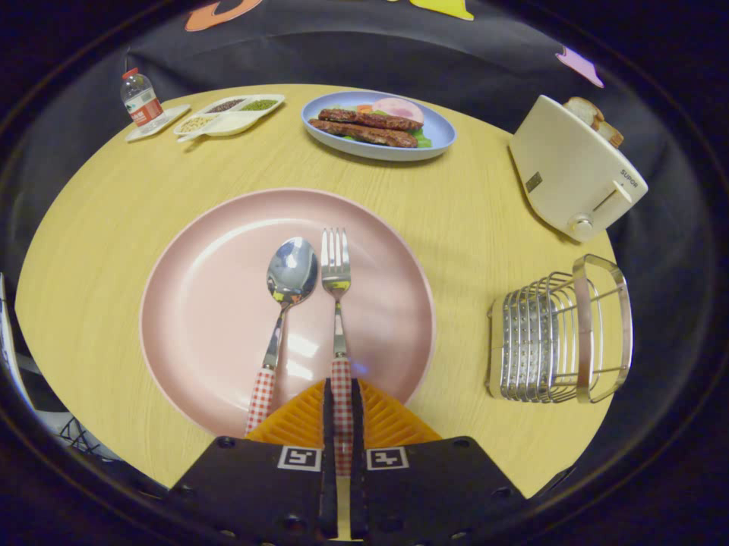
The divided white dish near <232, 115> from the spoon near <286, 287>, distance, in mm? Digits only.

321

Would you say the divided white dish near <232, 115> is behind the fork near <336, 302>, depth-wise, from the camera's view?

Yes.

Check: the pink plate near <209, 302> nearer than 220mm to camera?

Yes.

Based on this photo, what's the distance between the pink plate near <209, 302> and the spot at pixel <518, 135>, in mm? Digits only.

476

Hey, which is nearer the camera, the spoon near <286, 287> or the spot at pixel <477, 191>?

spoon near <286, 287>

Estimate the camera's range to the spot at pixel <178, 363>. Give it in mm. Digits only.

120

